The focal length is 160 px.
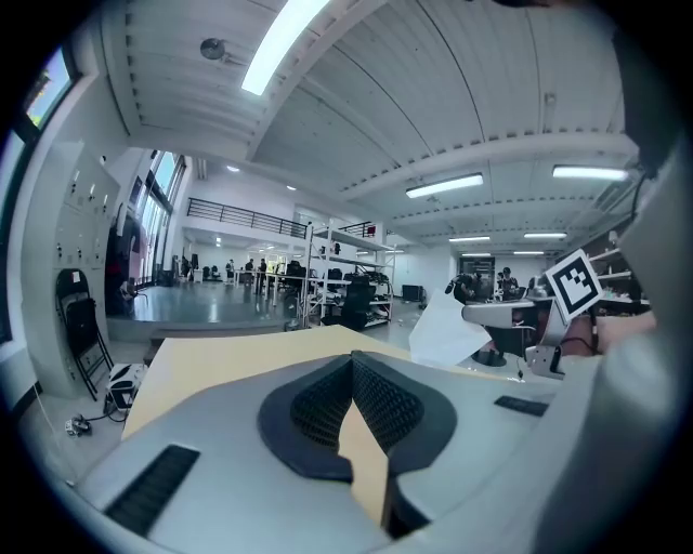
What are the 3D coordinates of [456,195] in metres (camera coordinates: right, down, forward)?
(2.120, -1.570, 2.637)

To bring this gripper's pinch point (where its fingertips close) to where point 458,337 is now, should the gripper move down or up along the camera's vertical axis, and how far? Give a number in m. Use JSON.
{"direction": "down", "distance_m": 0.040}

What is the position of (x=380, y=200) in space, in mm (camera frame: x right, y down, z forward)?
(734, -1653, 3354)

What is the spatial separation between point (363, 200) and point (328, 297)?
2292 millimetres

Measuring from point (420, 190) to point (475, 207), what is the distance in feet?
5.965

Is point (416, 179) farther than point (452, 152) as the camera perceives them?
Yes

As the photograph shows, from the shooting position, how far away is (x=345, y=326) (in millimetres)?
2037

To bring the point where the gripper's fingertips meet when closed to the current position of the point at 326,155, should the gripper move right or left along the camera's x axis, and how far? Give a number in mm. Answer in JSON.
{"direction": "left", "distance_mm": 306}

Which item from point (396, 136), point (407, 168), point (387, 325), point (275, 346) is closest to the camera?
point (275, 346)

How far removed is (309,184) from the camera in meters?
2.597

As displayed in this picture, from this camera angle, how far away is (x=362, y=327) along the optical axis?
84.36 inches

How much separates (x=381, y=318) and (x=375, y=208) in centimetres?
262.3

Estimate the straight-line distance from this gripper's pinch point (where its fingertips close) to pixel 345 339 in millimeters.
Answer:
827

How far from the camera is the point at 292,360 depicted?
0.581 metres

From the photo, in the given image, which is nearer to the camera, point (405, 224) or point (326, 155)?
point (326, 155)

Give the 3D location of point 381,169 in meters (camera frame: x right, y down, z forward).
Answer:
(0.542, -1.678, 2.270)

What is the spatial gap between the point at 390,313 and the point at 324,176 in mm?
3210

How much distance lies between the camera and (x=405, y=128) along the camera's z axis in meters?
1.415

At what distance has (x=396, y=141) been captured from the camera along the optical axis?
1.645 metres

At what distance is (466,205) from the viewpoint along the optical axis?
290.8 cm

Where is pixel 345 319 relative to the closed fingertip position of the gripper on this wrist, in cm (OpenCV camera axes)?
(-2.4, 57.9, 219.2)

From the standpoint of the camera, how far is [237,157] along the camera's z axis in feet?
5.596

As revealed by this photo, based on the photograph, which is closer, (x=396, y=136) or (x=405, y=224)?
(x=396, y=136)

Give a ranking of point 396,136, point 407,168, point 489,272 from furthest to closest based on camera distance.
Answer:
point 489,272
point 407,168
point 396,136

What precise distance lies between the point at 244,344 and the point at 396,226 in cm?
456.9

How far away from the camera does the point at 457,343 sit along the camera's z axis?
0.692ft

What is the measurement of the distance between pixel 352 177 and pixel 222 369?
3014mm
